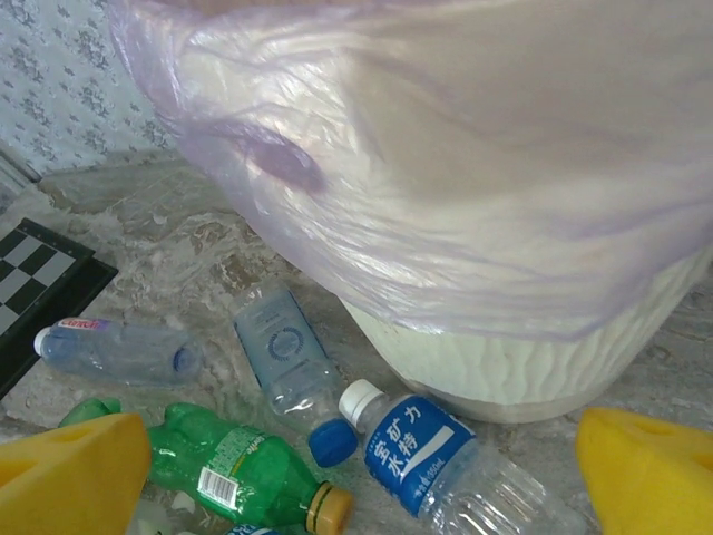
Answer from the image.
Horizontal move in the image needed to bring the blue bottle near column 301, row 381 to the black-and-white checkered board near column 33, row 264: left.
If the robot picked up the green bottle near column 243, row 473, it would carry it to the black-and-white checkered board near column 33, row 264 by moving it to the left in the frame.
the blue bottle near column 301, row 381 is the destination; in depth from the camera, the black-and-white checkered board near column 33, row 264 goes closer
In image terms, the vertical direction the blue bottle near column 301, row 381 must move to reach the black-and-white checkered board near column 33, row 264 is up.
